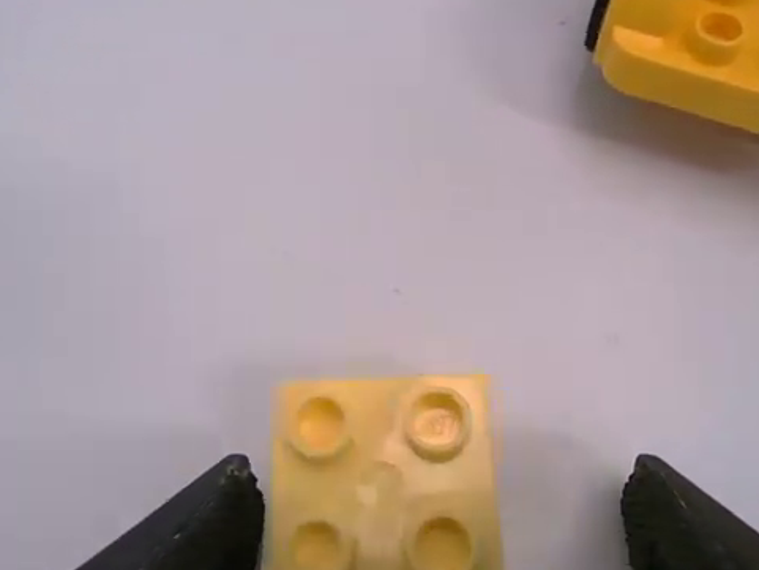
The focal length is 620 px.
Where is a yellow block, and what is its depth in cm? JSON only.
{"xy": [384, 540], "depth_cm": 7.6}
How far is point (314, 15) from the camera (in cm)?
15.2
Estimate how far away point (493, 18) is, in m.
0.15
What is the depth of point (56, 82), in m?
0.14
